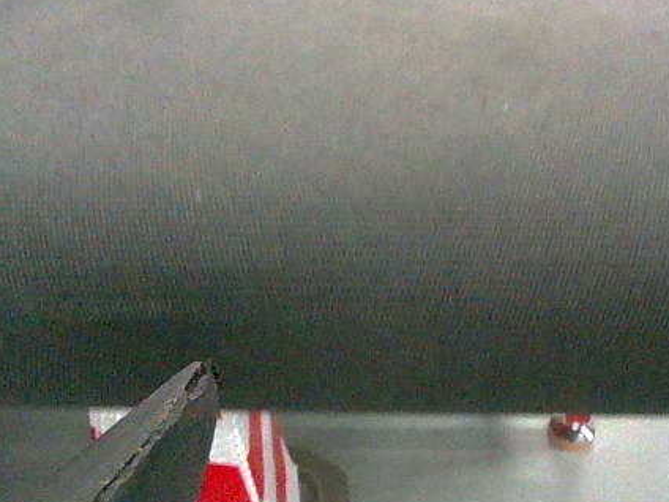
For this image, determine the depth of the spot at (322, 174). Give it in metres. roughly 0.187 metres
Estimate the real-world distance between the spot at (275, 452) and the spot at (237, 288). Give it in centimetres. roughly 68.6 centimetres
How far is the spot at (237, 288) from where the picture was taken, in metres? roughly 0.177 metres
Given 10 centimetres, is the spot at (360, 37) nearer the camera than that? no
